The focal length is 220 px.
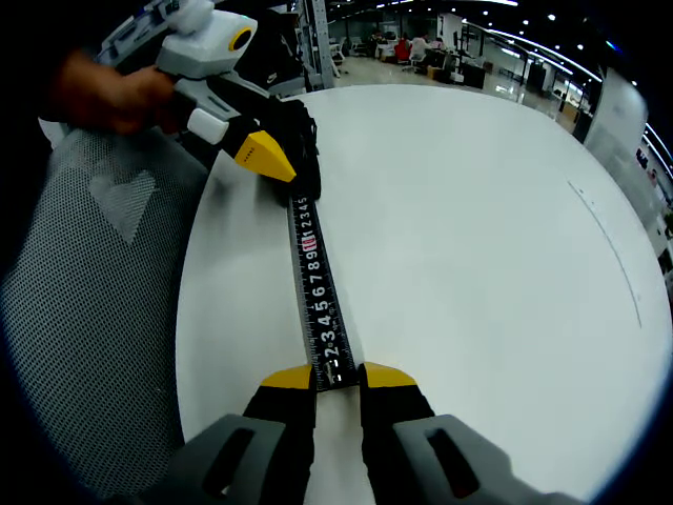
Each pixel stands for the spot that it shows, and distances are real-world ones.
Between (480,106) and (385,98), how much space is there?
0.834 feet

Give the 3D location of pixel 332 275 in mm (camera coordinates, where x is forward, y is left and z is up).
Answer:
(163, 6, -11)

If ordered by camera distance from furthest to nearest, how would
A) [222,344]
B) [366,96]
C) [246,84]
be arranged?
[366,96] → [246,84] → [222,344]

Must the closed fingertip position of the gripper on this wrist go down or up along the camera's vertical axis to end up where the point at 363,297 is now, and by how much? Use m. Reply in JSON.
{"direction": "up", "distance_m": 0.037}

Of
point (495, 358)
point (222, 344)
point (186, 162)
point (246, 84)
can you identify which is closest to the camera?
point (495, 358)

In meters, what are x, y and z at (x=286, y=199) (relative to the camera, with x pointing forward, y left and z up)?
(0.202, 0.051, 0.058)

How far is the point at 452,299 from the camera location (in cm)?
14.4

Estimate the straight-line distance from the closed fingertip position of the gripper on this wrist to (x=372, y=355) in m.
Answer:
0.017

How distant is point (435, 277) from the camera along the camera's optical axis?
6.09 inches

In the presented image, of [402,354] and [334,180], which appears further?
[334,180]

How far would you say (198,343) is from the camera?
5.50 inches

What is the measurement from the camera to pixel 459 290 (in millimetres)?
147

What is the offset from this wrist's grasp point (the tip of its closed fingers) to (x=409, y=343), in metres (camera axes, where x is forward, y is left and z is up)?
(0.006, -0.040, 0.008)

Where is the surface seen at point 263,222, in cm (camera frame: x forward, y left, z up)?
(19.8, 7.2, 3.6)

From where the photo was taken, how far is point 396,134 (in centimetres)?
27.0

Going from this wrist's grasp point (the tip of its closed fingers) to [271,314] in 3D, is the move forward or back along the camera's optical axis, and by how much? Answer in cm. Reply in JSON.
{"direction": "forward", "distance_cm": 2.5}

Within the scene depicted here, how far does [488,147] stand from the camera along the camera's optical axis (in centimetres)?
25.4

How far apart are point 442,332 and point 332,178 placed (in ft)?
0.587

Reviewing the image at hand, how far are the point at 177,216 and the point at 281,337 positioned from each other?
0.202m

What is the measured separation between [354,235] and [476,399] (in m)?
0.156

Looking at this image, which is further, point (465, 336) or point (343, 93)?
point (343, 93)

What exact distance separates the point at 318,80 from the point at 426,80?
11.216ft

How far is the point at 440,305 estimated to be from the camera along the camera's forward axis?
0.143m

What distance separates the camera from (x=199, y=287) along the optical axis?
0.166 metres

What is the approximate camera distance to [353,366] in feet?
0.374

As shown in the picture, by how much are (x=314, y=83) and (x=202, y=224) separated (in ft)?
2.968

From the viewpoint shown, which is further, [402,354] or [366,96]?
[366,96]
